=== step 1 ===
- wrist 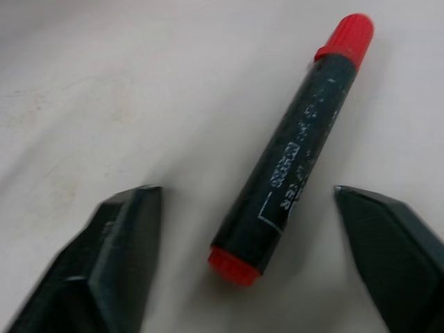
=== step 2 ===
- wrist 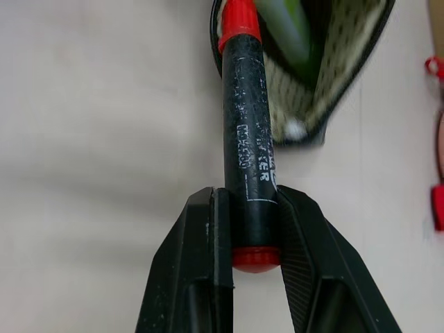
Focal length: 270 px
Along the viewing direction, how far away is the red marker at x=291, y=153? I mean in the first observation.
Around 87 mm.
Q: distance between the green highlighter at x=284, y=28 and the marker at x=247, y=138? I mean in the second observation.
Around 96 mm.
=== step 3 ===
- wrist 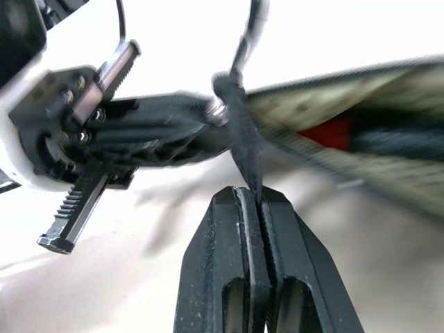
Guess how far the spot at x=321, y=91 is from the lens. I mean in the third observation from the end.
Around 97 mm.
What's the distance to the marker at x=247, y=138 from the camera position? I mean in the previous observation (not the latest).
Around 94 mm.
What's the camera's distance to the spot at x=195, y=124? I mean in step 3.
Around 104 mm.
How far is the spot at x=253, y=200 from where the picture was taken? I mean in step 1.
Around 81 mm.
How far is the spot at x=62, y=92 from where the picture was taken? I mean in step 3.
Around 111 mm.
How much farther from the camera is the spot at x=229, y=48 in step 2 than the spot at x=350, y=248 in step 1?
24 mm.
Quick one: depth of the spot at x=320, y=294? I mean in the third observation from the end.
Around 84 mm.
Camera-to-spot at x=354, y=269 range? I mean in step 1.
Around 86 mm.
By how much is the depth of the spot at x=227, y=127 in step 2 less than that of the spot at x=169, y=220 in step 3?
79 mm.
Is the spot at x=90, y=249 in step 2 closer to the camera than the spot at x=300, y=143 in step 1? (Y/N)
N.
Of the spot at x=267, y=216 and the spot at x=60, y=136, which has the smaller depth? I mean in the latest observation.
The spot at x=267, y=216.
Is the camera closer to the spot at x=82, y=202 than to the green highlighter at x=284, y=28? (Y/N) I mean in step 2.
Y.
